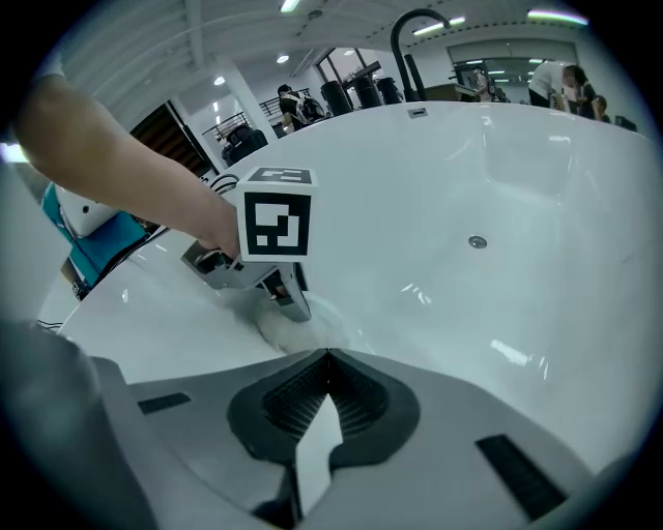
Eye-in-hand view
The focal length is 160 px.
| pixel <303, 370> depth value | 8 centimetres |
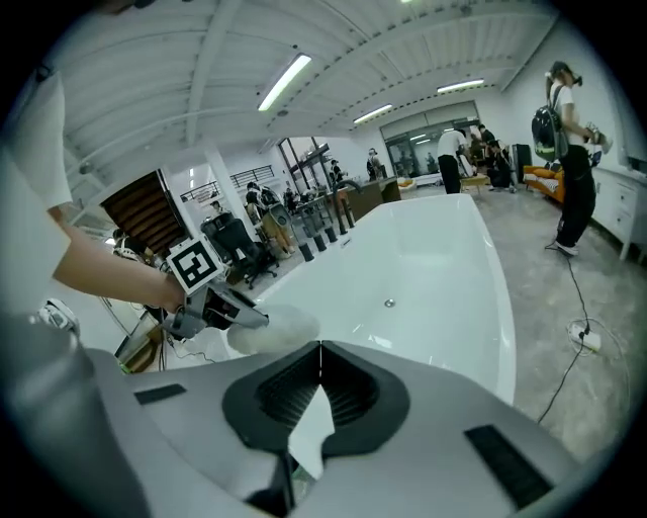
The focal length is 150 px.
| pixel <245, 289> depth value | 218 centimetres |
